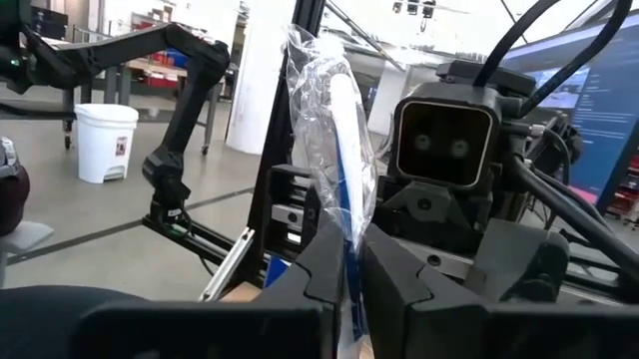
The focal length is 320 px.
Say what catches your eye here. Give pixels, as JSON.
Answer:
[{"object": "clear wrapper", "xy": [334, 131]}]

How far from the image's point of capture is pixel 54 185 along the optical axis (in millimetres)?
2410

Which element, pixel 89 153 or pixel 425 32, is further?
pixel 425 32

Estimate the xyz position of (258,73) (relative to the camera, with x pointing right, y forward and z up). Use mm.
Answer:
(-793, 4159, 1379)

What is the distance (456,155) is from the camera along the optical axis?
162 millimetres

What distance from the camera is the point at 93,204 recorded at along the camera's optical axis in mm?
2290

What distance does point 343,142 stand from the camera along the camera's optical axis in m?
0.103

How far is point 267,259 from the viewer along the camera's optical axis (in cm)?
61.4

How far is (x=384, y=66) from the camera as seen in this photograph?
4.790m

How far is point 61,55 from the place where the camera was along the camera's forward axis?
18.31 inches

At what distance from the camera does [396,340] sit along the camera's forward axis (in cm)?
6.7

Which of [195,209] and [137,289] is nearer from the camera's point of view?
[137,289]

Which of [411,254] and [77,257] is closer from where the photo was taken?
[411,254]

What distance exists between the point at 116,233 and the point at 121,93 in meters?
1.444

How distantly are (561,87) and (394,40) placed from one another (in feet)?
14.370

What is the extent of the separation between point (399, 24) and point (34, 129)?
4701 millimetres

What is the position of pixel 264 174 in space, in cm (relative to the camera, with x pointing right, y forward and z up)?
(-9.5, 55.3, 1.2)

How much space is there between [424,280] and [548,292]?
98 millimetres
